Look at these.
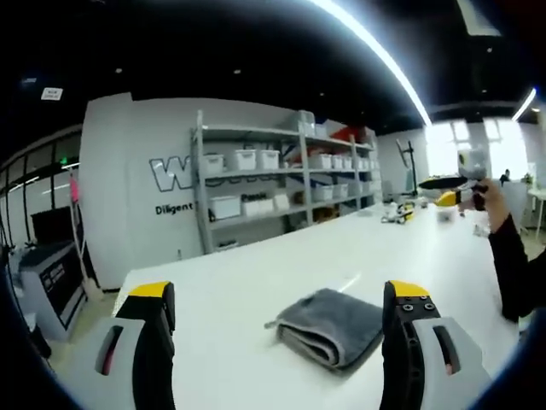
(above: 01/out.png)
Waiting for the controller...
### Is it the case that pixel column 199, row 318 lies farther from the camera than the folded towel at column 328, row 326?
Yep.

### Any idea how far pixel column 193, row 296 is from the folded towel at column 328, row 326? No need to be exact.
~411 millimetres.

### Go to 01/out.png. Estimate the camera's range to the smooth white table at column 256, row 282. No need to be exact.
~548 millimetres.

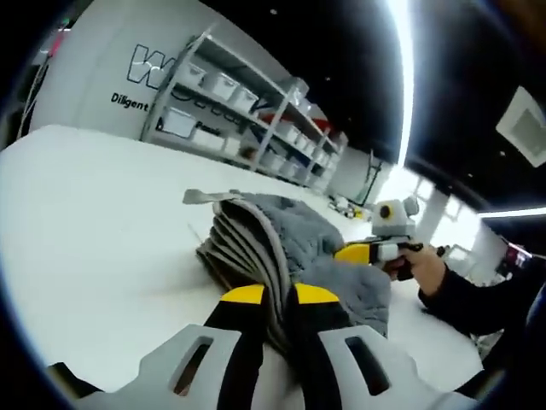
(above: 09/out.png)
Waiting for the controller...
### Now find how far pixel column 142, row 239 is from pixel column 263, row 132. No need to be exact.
~3092 millimetres.

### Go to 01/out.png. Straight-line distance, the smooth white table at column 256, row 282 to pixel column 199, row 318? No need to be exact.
~231 millimetres.

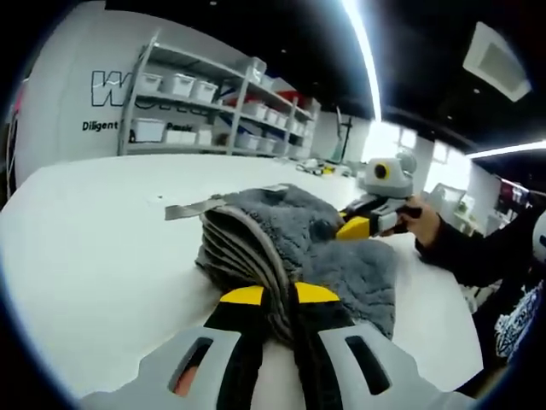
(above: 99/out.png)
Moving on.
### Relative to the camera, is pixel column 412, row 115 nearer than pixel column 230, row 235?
Nope.

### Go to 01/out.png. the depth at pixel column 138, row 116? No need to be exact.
~1715 millimetres.

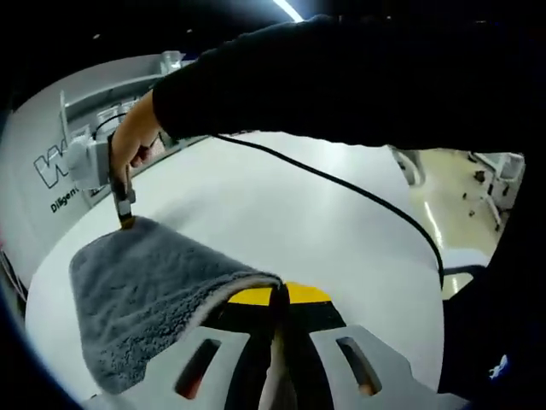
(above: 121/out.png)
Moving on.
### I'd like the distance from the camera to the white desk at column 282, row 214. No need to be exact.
~227 millimetres.

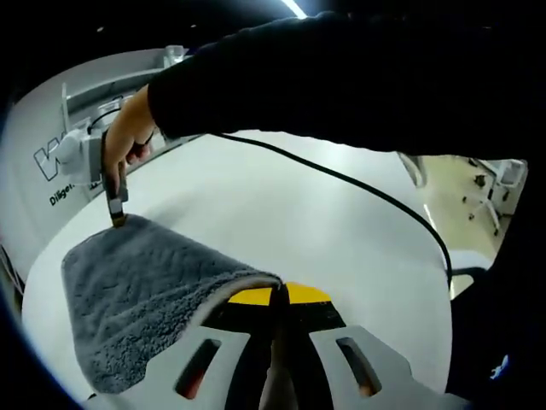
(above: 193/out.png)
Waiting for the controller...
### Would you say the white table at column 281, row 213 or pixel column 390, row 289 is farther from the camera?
The white table at column 281, row 213.

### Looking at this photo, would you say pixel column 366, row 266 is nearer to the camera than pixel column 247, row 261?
Yep.

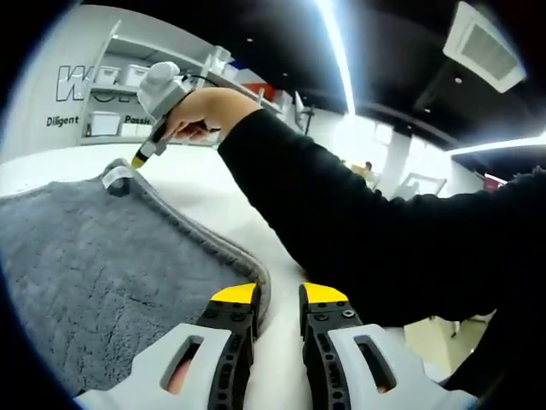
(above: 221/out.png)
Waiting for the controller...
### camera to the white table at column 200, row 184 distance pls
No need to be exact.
~367 millimetres.

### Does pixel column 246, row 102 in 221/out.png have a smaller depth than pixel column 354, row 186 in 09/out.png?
Yep.

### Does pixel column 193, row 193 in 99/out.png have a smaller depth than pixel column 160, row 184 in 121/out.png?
Yep.

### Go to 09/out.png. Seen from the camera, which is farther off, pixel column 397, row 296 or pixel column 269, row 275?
Pixel column 397, row 296.

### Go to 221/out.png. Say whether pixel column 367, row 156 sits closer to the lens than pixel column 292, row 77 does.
Nope.

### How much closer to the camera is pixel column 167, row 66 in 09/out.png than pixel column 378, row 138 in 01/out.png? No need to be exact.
3577 millimetres.

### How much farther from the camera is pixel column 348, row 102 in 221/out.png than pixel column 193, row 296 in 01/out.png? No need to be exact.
3015 millimetres.

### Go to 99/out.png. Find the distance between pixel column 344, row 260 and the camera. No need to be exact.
~157 millimetres.

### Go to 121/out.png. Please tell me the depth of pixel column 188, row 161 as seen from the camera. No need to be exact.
~662 millimetres.

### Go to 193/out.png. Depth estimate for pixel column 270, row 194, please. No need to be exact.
~257 millimetres.

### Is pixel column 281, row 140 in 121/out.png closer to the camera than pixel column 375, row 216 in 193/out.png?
Nope.

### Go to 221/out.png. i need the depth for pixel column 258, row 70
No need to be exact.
~3181 millimetres.

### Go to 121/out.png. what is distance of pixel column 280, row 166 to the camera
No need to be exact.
~374 millimetres.

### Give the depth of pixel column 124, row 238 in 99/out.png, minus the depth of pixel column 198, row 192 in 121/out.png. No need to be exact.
-184 millimetres.

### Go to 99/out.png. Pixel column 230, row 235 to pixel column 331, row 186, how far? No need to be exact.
~806 millimetres.

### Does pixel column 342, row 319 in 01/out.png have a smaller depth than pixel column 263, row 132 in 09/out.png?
Yep.

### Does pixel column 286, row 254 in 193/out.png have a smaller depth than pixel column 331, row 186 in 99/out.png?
Yep.

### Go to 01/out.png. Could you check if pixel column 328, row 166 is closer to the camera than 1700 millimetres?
Nope.

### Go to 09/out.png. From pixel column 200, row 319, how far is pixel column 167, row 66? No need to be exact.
~2493 millimetres.

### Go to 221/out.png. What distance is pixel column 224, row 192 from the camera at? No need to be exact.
~357 millimetres.

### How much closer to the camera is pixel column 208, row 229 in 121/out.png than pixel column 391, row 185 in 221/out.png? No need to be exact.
3676 millimetres.

